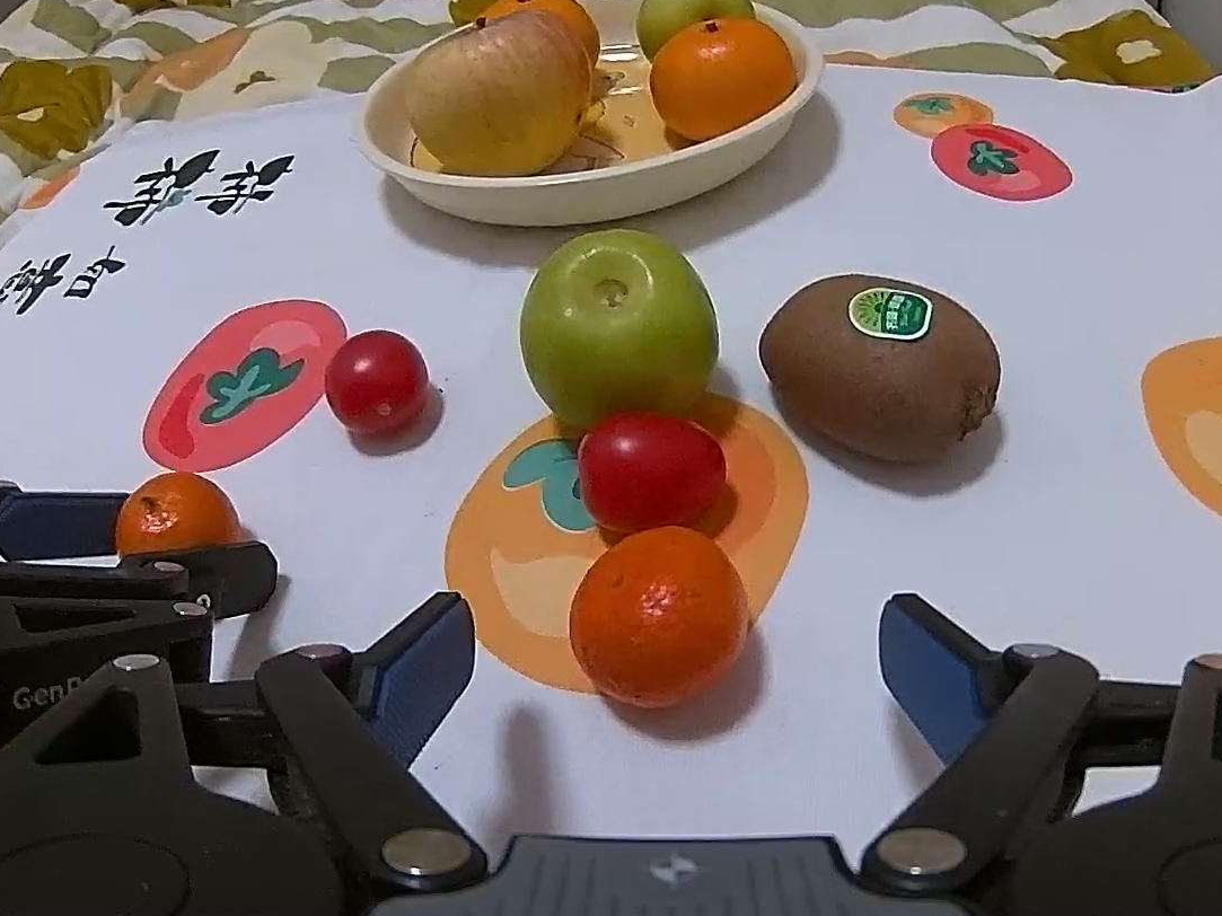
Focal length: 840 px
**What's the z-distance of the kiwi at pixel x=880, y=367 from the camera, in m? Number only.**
0.197

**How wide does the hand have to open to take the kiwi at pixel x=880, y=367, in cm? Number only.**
6.4

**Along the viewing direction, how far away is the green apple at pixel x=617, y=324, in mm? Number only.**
205

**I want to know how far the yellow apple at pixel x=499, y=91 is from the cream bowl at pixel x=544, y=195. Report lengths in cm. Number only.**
4.7

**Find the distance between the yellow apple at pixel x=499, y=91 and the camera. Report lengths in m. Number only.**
0.281

